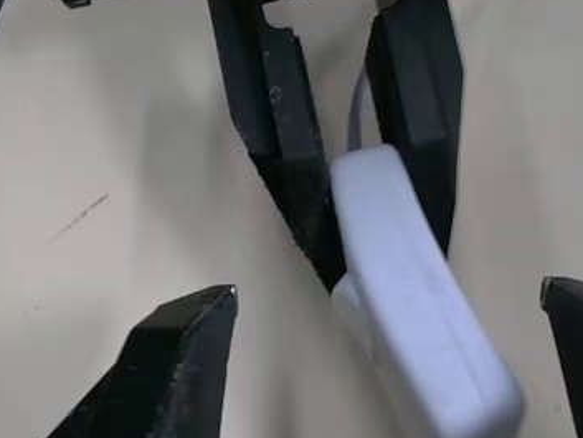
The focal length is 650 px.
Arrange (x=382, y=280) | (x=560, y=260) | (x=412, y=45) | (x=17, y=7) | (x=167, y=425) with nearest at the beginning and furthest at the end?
(x=167, y=425), (x=382, y=280), (x=412, y=45), (x=560, y=260), (x=17, y=7)

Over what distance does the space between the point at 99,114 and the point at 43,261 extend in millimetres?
50

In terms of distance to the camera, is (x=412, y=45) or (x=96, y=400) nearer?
(x=96, y=400)

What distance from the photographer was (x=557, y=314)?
9.7 cm

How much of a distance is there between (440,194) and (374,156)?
0.014 meters

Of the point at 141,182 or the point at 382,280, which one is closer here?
the point at 382,280

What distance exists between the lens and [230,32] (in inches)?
4.81

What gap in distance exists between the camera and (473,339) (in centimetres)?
8.9

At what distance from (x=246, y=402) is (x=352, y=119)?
3.64 inches

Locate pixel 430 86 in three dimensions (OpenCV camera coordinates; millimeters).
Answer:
(25, -24, 117)

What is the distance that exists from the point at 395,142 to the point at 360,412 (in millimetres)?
72

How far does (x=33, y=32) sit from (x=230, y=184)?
0.087 meters

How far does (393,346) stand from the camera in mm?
91

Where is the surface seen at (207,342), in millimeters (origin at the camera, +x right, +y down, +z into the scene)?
(-11, 17, 87)

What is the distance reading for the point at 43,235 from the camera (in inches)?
7.21

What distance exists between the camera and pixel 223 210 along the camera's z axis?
7.41 inches

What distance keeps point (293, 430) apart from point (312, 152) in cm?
7.6

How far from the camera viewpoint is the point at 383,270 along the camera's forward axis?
97mm

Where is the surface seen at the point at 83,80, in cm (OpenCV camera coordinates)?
(-6.5, -4.3, 20.9)

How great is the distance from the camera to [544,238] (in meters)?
0.182

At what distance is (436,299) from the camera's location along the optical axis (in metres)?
0.094

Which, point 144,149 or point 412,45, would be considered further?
point 144,149

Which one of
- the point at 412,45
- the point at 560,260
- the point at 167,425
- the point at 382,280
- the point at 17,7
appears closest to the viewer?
the point at 167,425
